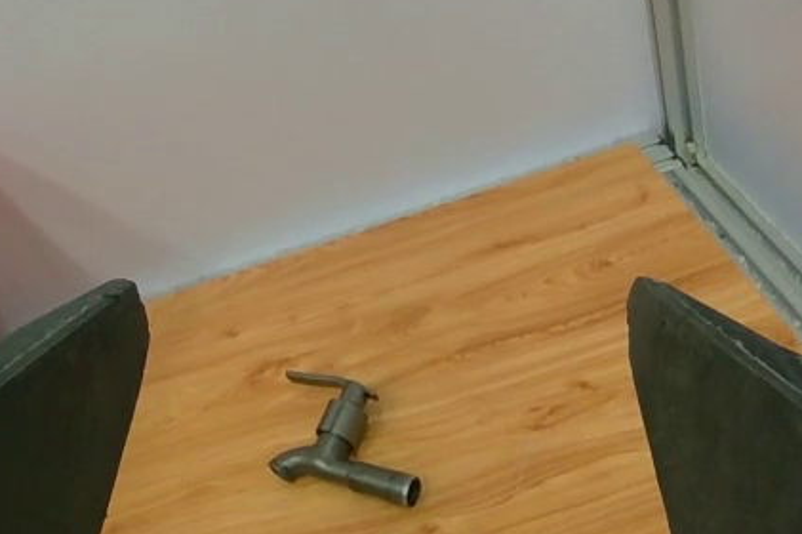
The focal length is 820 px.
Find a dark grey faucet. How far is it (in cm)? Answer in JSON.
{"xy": [324, 460], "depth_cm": 53.3}
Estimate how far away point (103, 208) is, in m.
0.762
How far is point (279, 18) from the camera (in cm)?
69.4
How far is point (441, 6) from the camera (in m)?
0.708
